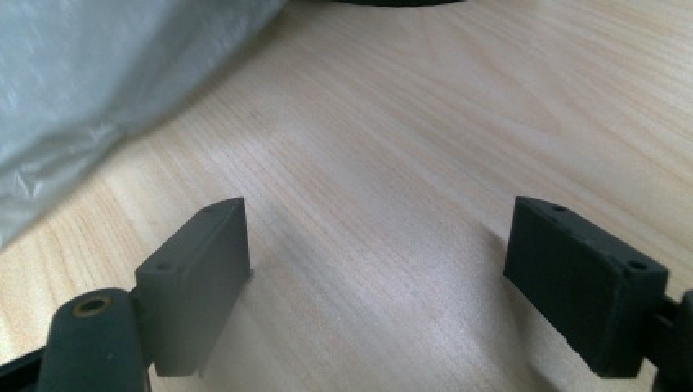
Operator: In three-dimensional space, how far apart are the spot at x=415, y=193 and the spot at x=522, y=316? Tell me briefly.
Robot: Around 47 millimeters, point to point.
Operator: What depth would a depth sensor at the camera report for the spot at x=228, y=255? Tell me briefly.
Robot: The camera is 78 millimeters from the spot at x=228, y=255.
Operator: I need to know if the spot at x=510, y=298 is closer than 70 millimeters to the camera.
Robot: no
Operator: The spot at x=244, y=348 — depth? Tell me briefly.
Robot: Around 96 millimeters.
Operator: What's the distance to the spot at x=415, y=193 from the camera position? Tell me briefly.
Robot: 118 millimeters from the camera.
